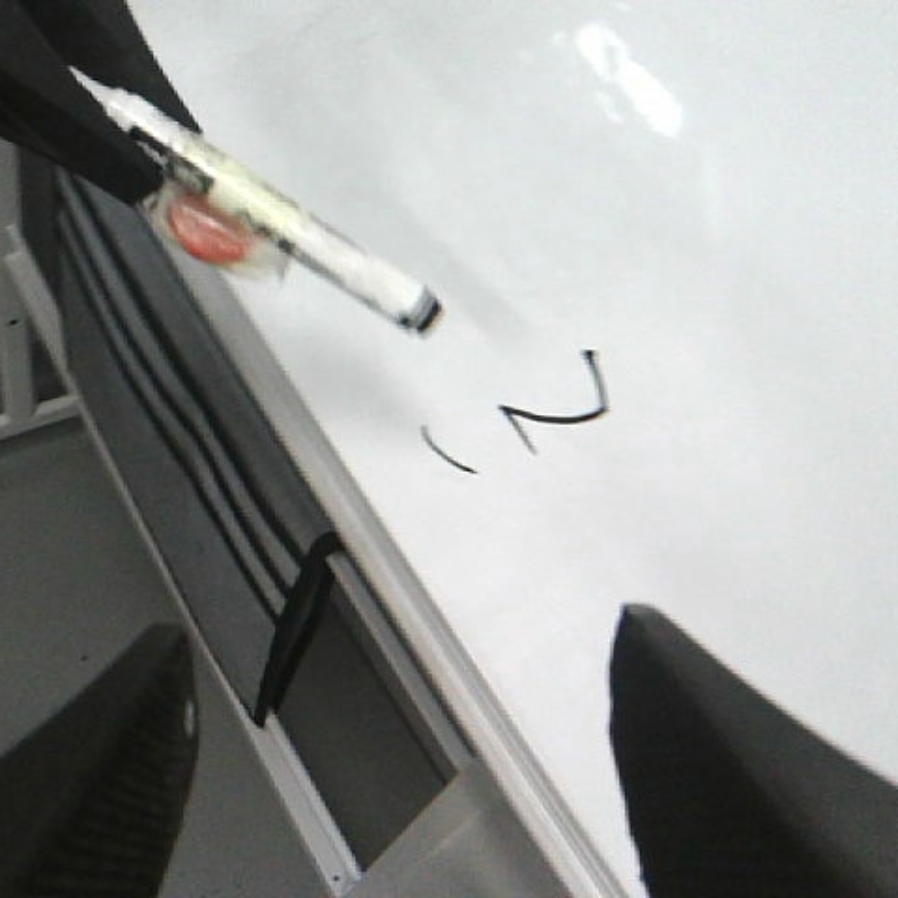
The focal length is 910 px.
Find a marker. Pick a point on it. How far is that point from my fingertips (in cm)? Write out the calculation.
Where the fingertips would meet: pixel (415, 678), depth ≈ 11.7 cm
Marker: pixel (201, 167), depth ≈ 23.9 cm
Ahead = object depth − fingertip depth = 23.9 − 11.7 = 12.2 cm
Right of the fingertips ≈ -5.5 cm
Down from the fingertips ≈ -10.0 cm
Total distance = √(ahead² + right² + down²) = √(12.2² + (-5.5)² + (-10.0)²) = 16.7 cm
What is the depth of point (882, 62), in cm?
28.4
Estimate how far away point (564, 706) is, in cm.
33.9
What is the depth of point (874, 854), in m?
0.064
